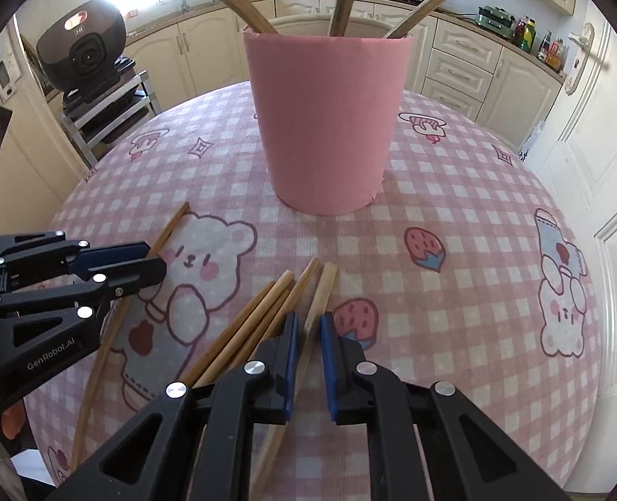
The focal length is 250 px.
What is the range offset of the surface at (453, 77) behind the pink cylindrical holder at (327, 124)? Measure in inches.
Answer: 39.1 inches
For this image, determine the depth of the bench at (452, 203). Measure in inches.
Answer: 6.4 inches
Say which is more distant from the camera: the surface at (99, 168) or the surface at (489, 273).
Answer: the surface at (99, 168)
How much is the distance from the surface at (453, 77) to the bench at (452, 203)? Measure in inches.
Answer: 62.7 inches
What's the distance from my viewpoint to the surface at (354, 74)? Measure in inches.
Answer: 3.1 inches
